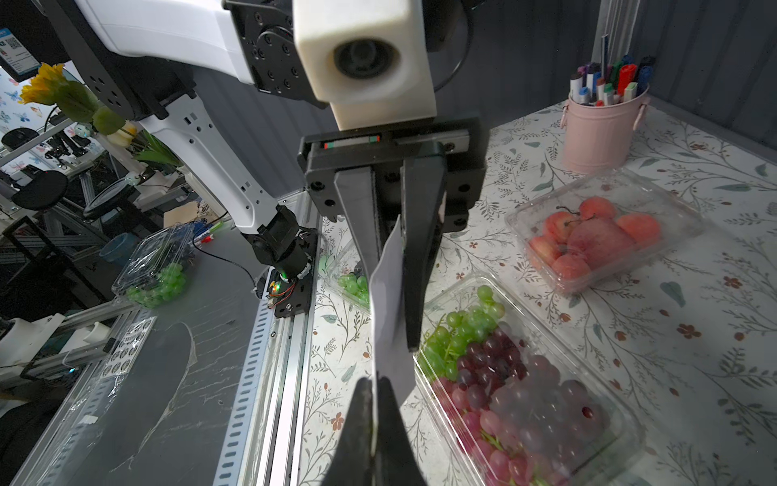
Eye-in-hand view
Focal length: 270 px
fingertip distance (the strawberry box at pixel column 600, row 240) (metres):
0.353
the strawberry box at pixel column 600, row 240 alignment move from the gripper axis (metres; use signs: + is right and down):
0.264, 0.058
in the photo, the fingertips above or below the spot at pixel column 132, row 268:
below
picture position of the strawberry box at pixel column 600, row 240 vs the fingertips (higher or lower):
higher
